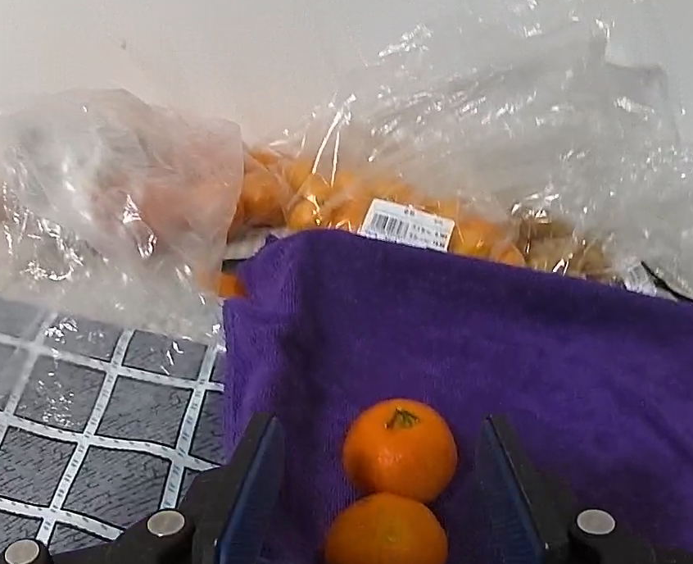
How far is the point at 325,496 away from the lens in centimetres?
18.3

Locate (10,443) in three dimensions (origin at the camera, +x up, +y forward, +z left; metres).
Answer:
(-0.067, 0.170, 0.144)

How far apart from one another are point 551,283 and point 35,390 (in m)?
0.29

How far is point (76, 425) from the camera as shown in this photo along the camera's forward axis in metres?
0.19

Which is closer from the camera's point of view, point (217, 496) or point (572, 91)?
point (217, 496)

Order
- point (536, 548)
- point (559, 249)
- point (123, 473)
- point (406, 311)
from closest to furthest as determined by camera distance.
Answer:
1. point (536, 548)
2. point (123, 473)
3. point (406, 311)
4. point (559, 249)

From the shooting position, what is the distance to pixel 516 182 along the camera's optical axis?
36.4cm

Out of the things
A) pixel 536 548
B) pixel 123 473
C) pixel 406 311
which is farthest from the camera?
pixel 406 311

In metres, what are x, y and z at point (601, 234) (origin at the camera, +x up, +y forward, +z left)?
(0.037, 0.344, -0.192)

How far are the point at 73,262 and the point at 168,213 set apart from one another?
0.06 metres

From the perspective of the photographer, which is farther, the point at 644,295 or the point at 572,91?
the point at 572,91

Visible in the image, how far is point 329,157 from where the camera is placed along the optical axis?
1.125ft

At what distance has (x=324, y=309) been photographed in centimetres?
25.6

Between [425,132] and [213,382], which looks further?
[425,132]

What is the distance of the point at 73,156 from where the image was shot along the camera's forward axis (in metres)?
0.25

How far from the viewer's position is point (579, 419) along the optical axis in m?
0.24

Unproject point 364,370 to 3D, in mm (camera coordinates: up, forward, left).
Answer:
(-43, 244, -9)

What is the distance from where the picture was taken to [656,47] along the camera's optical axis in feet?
1.08

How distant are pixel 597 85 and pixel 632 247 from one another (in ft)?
0.44

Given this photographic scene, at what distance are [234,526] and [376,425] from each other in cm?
11.3

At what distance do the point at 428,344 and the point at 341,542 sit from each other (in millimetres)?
141

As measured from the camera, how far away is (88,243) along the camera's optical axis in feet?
0.78

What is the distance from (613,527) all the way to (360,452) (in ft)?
0.38
